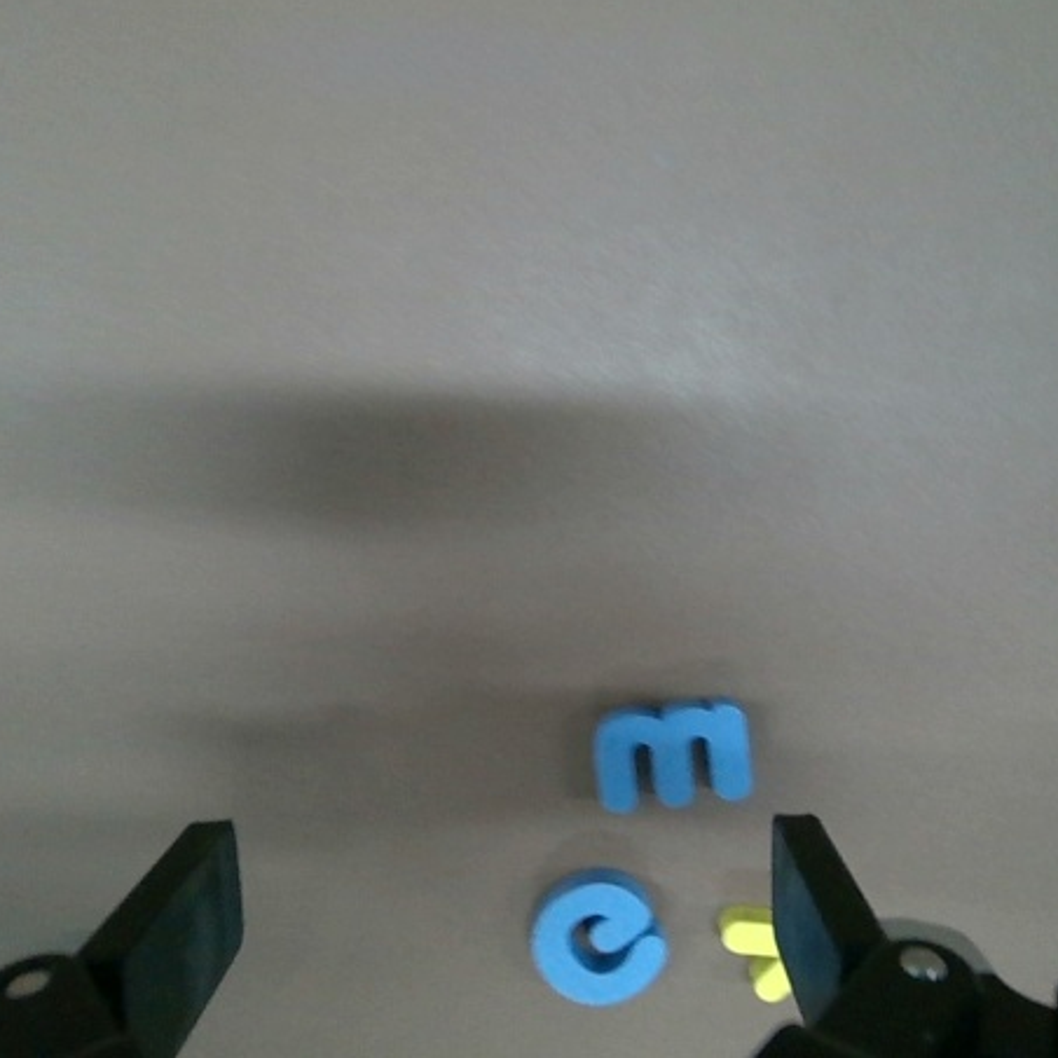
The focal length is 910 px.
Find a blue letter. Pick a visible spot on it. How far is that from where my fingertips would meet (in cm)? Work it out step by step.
Where the fingertips would meet: pixel (507, 829), depth ≈ 16.4 cm
Blue letter: pixel (595, 939), depth ≈ 22.3 cm
Forward = object depth − fingertip depth = 22.3 − 16.4 = 5.9 cm
Right of the fingertips ≈ 1.8 cm
Down from the fingertips ≈ 4.9 cm
Distance = √(forward² + right² + down²) = √(5.9² + 1.8² + 4.9²) = 7.9 cm
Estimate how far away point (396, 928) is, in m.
0.228
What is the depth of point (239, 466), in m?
0.216
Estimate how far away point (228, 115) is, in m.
0.208
